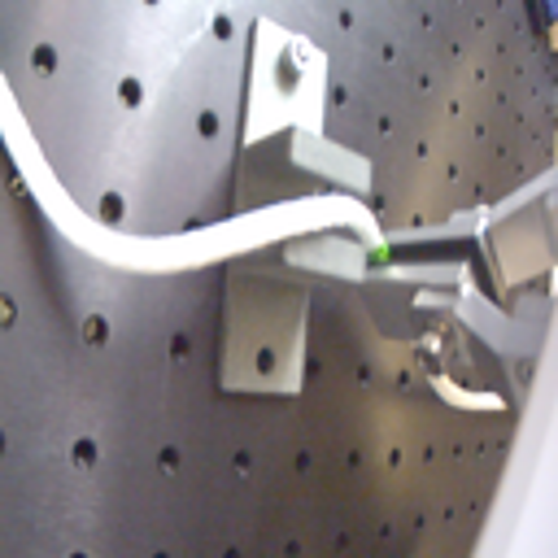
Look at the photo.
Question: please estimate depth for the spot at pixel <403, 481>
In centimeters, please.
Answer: 18.6 cm

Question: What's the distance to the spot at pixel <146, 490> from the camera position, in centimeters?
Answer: 12.0 cm

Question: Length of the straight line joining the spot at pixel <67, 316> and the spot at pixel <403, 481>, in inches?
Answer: 5.7 in

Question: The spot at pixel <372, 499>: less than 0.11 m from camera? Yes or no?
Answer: no

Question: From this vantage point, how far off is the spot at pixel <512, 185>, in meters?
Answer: 0.246 m

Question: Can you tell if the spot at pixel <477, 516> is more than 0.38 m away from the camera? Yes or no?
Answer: no

